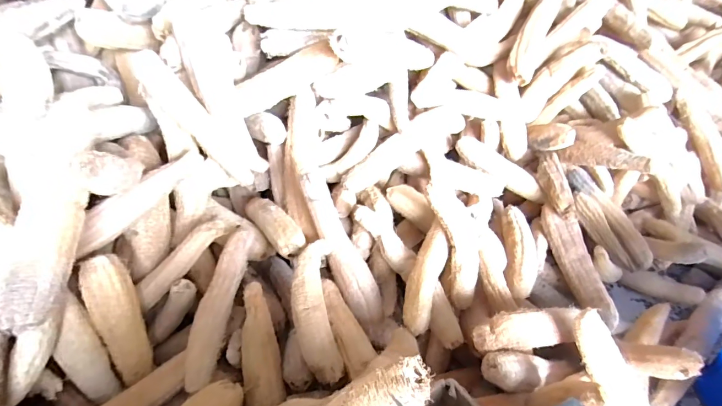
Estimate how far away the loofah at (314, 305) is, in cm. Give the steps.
Edge pixels: (310, 243), (323, 383)
Actual size ~ 27.9 cm
Apparent size = sqrt((323 - 310)**2 + (383 - 243)**2) = 141 px
Focal length ~ 390 px
Depth = focal length * actual size / apparent size = 390 * 27.9 / 141 = 77.2 cm
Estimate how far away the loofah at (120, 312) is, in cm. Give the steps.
Edge pixels: (94, 256), (141, 378)
Actual size ~ 24.6 cm
Apparent size = sqrt((141 - 94)**2 + (378 - 256)**2) = 131 px
Depth = focal length * actual size / apparent size = 390 * 24.6 / 131 = 73.2 cm
